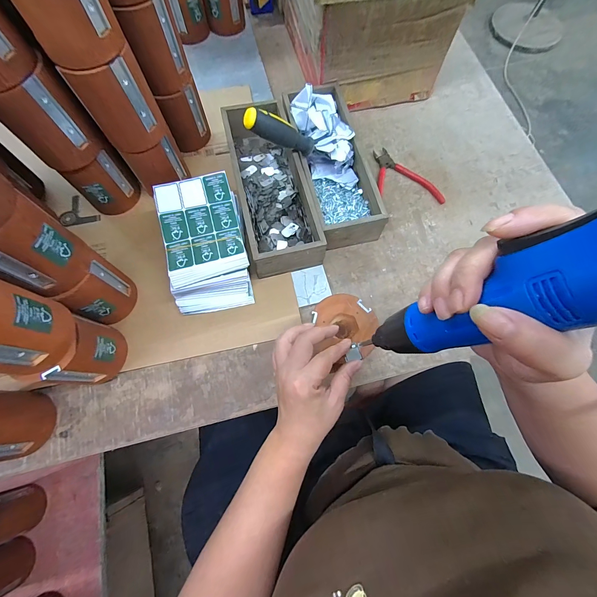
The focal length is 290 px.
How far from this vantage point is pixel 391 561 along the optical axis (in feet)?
0.60

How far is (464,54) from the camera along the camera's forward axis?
594 millimetres

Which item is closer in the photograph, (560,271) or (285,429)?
(560,271)

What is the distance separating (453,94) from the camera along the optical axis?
57.2cm

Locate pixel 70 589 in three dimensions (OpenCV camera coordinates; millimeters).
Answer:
(-388, 495, 494)

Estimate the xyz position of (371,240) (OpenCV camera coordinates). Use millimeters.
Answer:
(115, -91, 457)

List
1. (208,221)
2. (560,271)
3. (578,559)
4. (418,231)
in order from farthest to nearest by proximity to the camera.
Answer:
(418,231)
(208,221)
(578,559)
(560,271)

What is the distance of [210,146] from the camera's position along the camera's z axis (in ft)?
1.73

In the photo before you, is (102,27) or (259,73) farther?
(259,73)

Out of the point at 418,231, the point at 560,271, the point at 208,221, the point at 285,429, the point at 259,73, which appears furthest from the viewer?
the point at 259,73

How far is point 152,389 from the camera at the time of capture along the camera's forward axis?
1.296 ft

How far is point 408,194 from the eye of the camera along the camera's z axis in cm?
49.9

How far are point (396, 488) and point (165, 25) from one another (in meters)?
0.58

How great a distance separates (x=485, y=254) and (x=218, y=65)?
70.0cm

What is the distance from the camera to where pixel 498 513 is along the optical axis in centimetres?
19.2

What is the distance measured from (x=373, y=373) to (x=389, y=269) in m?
0.16

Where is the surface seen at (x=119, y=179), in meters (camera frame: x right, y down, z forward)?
(-0.276, -0.183, 0.447)

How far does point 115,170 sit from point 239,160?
0.625 ft

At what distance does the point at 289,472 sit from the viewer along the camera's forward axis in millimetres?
271

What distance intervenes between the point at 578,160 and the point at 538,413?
1.75m

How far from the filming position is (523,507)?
191 millimetres

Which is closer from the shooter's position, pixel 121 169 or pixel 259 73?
pixel 121 169

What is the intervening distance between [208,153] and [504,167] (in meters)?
0.53
